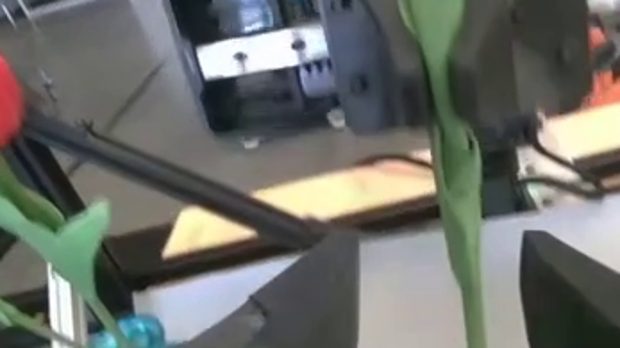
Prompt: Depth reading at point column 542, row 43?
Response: ~5.9 inches

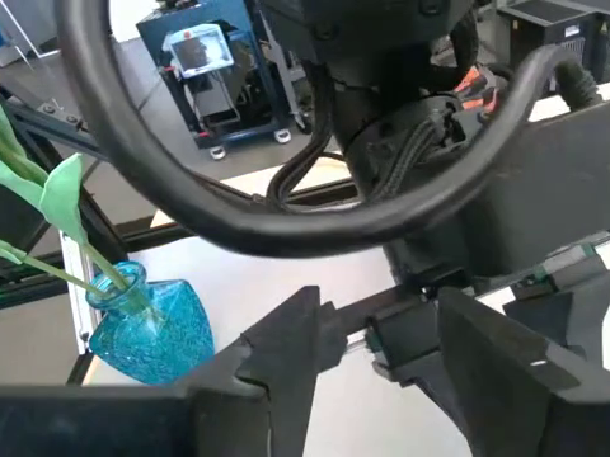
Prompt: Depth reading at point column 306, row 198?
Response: ~21.1 inches

